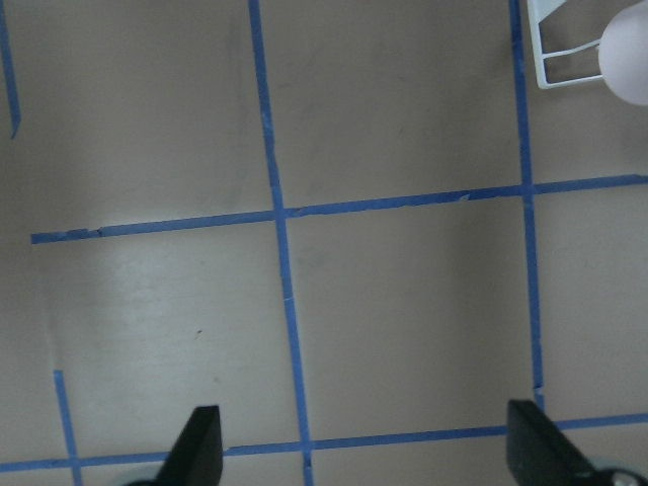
Say the depth of point x=108, y=287. Reply in plain English. Point x=108, y=287 sits about 47.1 centimeters away.
Say the depth of point x=96, y=91. Reply in plain English. Point x=96, y=91 sits about 44.8 centimeters away.
Say the depth of point x=43, y=131. Reply in plain English. Point x=43, y=131 sits about 45.4 centimeters away.
